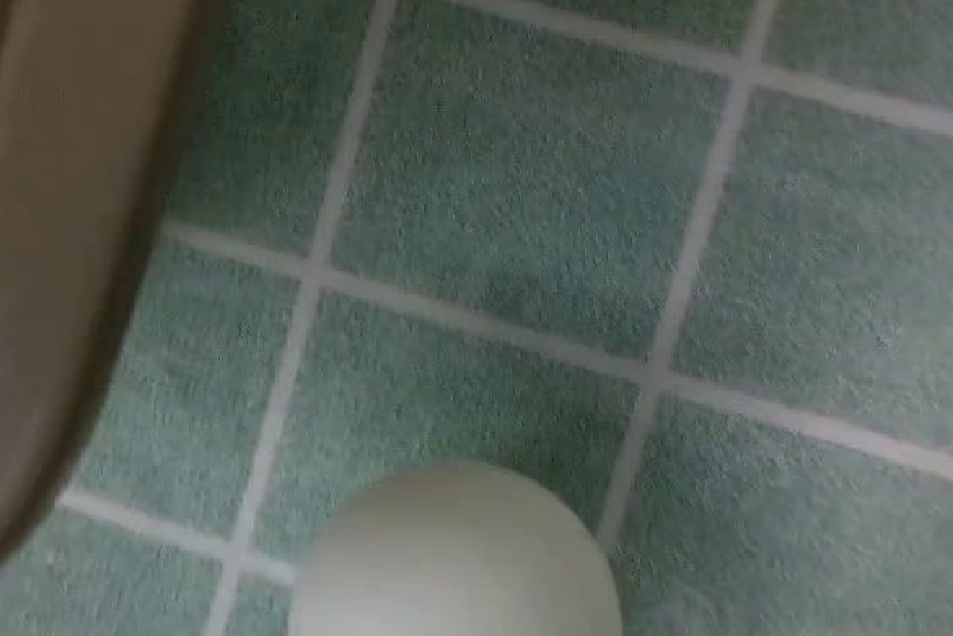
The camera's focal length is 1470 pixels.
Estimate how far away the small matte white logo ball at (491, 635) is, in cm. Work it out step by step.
True size ≈ 3.9 cm
Opposite edges: (289, 635), (619, 635)
Size in the image = 619 - 289 = 330 px
Distance = focal length · true size / size in the image = 1470 · 3.9 / 330 = 17.4 cm
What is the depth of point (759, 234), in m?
0.19
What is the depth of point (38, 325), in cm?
11.8
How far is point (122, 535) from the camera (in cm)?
21.2
